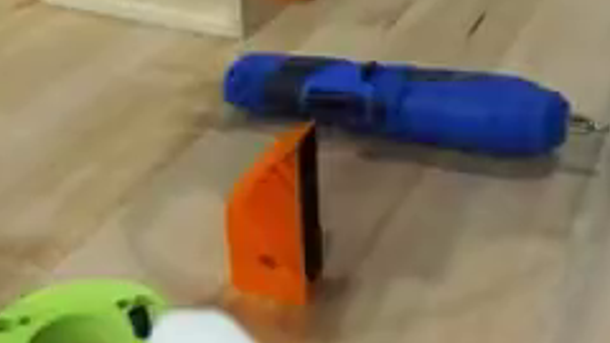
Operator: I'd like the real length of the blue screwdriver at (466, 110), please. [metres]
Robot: approx. 0.228 m
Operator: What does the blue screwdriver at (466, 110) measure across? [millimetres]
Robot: approx. 42 mm
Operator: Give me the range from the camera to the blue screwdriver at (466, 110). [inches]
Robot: approx. 20.2 in
